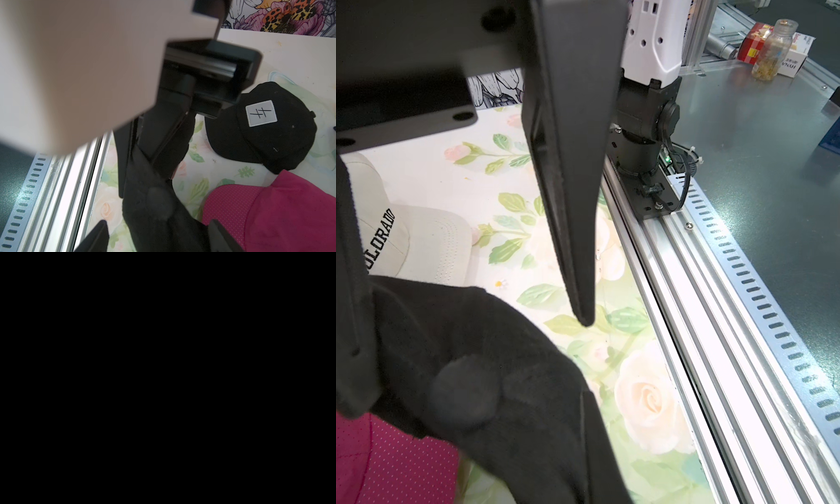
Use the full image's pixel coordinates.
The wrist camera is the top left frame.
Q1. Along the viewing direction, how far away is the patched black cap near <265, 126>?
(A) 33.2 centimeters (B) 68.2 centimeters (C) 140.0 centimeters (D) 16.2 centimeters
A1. A

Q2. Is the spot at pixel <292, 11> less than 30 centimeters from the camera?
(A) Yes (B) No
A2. B

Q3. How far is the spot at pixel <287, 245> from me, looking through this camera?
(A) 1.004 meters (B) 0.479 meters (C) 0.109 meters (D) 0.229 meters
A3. D

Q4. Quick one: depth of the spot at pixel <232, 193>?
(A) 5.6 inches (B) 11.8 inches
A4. B

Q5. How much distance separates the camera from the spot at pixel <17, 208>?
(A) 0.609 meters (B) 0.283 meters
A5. B

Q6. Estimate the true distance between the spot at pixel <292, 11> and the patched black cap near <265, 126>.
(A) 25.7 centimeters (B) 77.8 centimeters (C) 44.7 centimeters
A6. C

